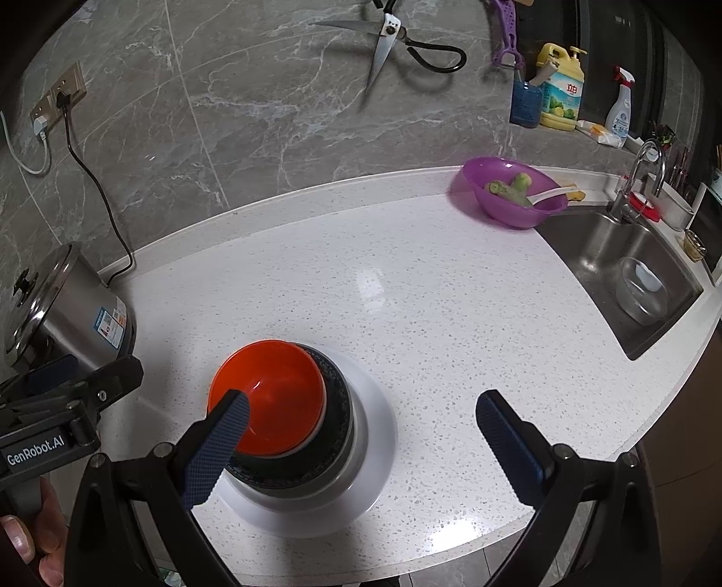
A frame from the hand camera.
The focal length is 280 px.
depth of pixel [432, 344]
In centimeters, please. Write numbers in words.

thirty-six centimetres

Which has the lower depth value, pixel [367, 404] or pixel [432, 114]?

pixel [367, 404]

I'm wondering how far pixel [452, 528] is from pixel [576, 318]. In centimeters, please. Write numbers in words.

thirty-seven centimetres

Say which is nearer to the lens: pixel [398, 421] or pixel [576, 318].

pixel [398, 421]

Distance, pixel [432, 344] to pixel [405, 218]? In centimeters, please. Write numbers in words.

twenty-eight centimetres

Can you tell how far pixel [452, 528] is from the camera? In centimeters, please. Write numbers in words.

twenty-two centimetres

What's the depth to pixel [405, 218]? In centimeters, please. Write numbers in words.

fifty-two centimetres

